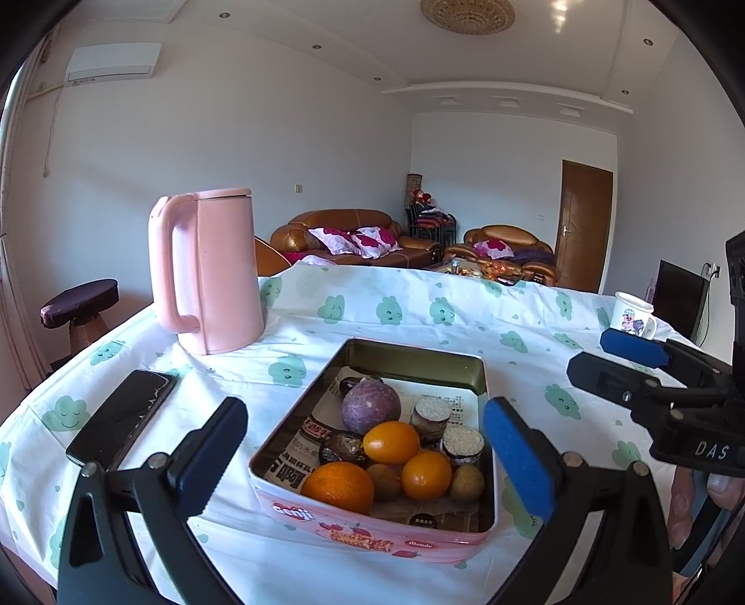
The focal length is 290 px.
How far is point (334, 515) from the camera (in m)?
0.12
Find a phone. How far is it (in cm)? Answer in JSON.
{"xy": [138, 393], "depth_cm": 23.2}
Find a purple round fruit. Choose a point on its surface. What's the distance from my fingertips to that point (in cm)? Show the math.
Where the fingertips would meet: pixel (363, 392), depth ≈ 13.1 cm
Purple round fruit: pixel (371, 404), depth ≈ 21.1 cm
Ahead = object depth - fingertip depth = 21.1 - 13.1 = 8.0 cm
Right of the fingertips ≈ 0.5 cm
Down from the fingertips ≈ 3.1 cm
Total distance = √(ahead² + right² + down²) = √(8.0² + 0.5² + 3.1²) = 8.6 cm
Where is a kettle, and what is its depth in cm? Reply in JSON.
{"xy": [200, 236], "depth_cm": 29.2}
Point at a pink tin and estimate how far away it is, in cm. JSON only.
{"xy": [394, 362], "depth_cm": 30.9}
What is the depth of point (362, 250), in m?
2.75
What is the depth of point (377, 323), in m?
0.46
